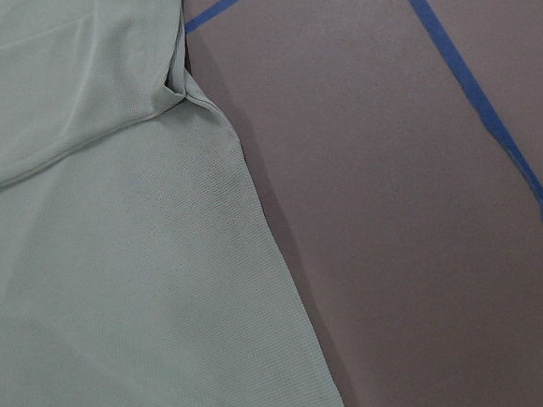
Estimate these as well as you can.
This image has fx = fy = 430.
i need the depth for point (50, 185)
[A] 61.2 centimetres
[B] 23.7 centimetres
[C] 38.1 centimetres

C

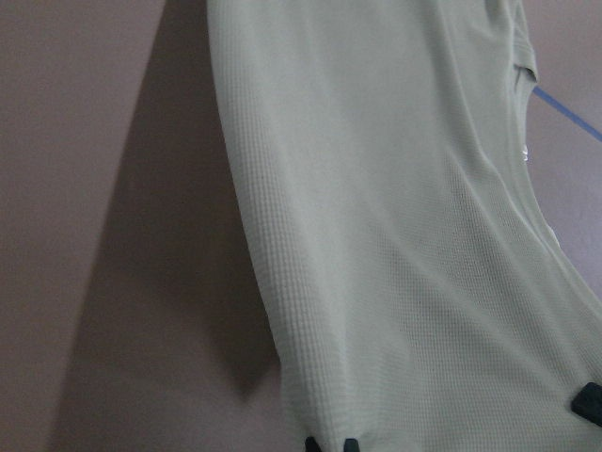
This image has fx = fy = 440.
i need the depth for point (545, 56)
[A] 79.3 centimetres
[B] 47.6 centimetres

B

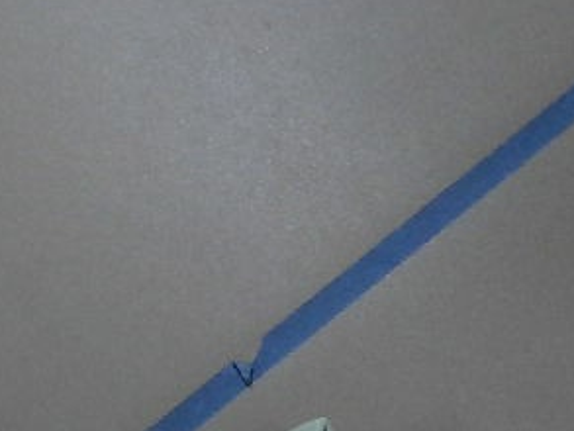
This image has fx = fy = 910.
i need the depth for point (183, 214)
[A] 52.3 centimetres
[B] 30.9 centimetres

B

